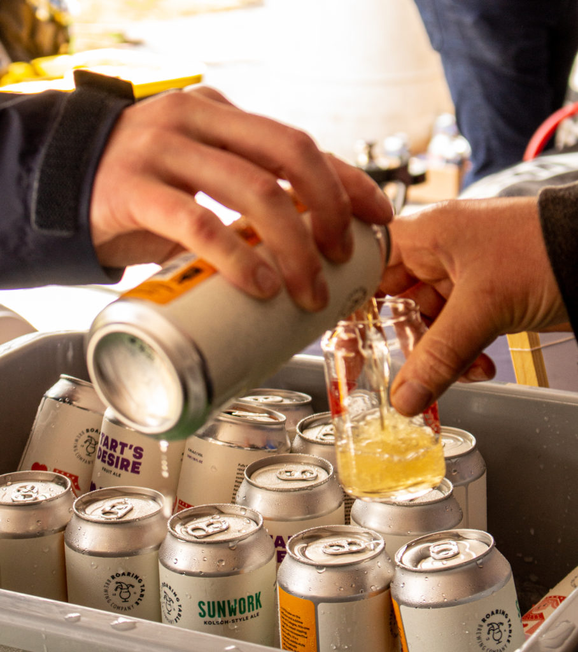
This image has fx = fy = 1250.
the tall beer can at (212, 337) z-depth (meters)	0.54
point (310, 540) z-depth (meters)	0.71
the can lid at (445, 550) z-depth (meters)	0.68
